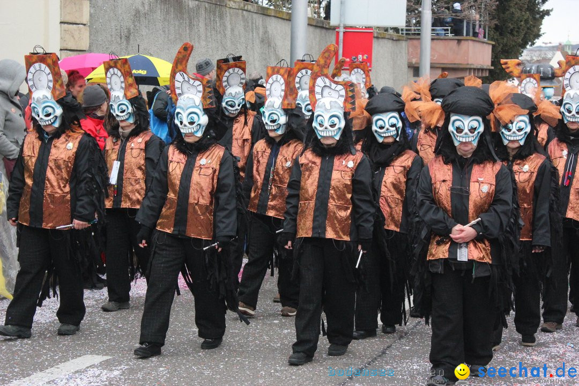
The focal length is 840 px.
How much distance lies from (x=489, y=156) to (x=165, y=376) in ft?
8.66

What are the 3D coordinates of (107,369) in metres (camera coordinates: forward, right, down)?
(5.83, -1.27, 1.23)

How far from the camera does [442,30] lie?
27859 millimetres

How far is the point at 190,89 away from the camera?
629 cm

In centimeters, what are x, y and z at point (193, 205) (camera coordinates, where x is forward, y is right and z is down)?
(611, -70, 9)

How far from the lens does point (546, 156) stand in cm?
654

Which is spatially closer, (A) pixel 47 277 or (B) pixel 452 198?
(B) pixel 452 198

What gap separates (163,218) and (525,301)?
9.53 ft

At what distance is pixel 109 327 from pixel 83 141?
1562 mm

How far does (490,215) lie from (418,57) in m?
22.5

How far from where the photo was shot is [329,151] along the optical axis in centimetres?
615

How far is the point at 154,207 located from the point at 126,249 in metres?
1.59

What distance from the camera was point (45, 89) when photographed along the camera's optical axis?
663 cm

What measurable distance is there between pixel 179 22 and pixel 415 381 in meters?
10.5

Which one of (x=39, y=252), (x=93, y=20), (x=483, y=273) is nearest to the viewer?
(x=483, y=273)

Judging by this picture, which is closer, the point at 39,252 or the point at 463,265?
the point at 463,265

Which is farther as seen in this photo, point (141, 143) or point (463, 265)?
point (141, 143)

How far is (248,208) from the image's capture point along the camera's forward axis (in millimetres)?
7715

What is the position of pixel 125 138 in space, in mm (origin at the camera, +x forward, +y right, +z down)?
(7633, -1494, -501)

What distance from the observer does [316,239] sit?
610 cm

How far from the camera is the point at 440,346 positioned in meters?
5.45

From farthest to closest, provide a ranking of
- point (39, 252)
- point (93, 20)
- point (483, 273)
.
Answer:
point (93, 20)
point (39, 252)
point (483, 273)

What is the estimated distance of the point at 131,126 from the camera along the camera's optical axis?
7570 millimetres
